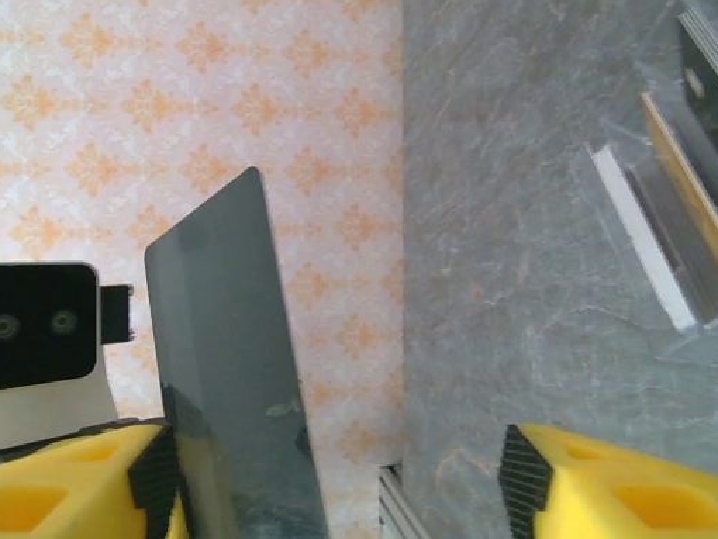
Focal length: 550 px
Query: Does the camera see the surface at (318, 17) from a shorter distance than the surface at (577, 62)?
Result: no
Query: depth from camera for the thin credit card seen at (225, 360)
Result: 0.101 m
Query: How far back from the lens is the surface at (552, 522)?
Result: 0.077 m
Query: Report the point-to-point distance between the thin credit card seen at (225, 360) and the surface at (55, 28).
Result: 0.626 m
Query: Say the depth of the surface at (149, 363).
Result: 0.632 m
